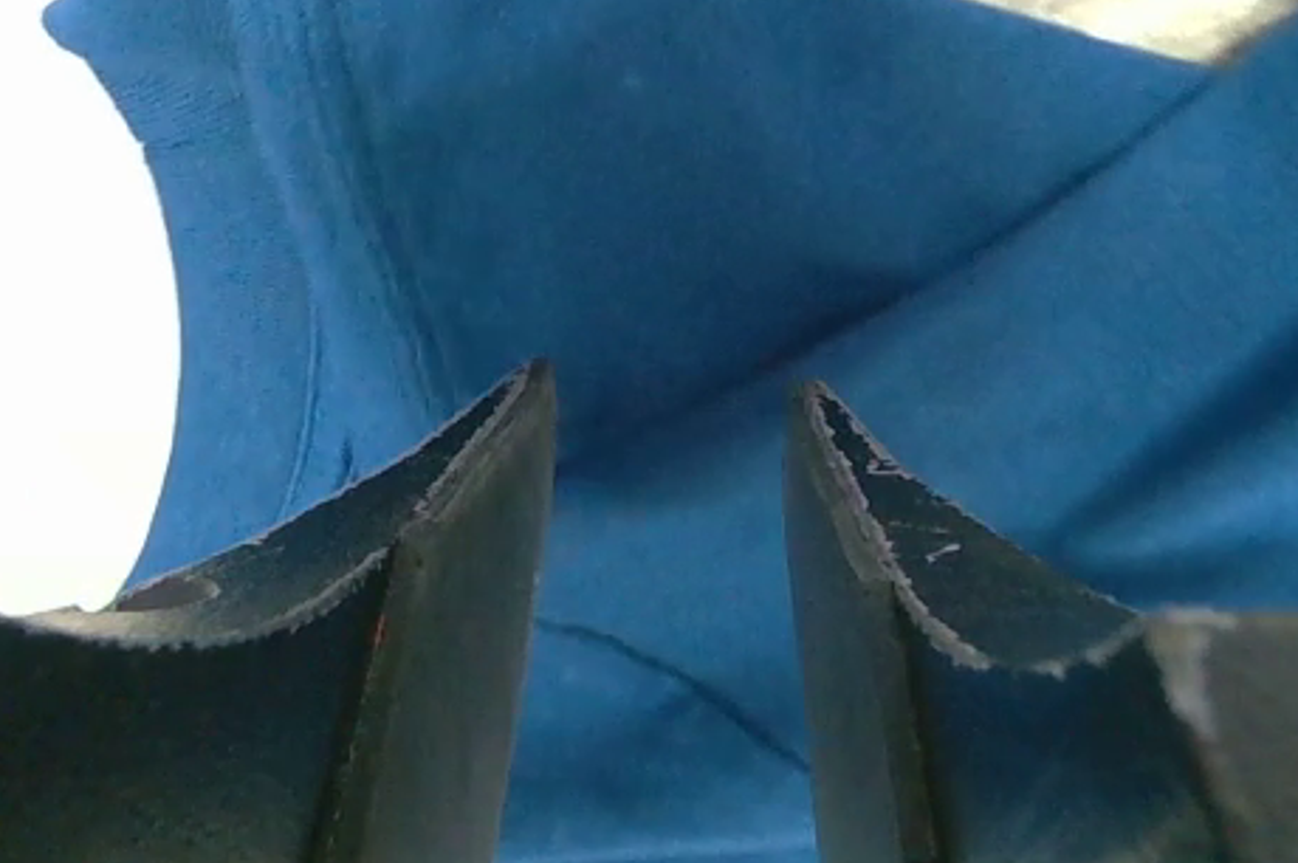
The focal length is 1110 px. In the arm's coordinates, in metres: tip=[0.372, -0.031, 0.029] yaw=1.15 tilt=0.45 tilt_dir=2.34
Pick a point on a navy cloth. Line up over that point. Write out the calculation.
Navy cloth: at (1251, 331)
Where the gripper would land: (659, 374)
Error right in the picture ≈ 0.088 m
Error up in the picture ≈ 0.001 m
Picture right, in the arm's axes = (cos(yaw), sin(yaw)) = (cos(1.15), sin(1.15)) = (0.408, 0.913)
Picture up, in the arm's axes = (-sin(yaw), cos(yaw)) = (-0.913, 0.408)
Move = error right × picture right + error up × picture up = 0.088 × (0.408, 0.913) + 0.001 × (-0.913, 0.408) = (0.035, 0.081) m
Target = tip + move = (0.372, -0.031) + (0.035, 0.081) = (0.407, 0.050) m
Length of the move = √(0.035² + 0.081²) = 0.088 m
Already lined up (within 0.02 m)? 0.088 ≥ 0.02, so no
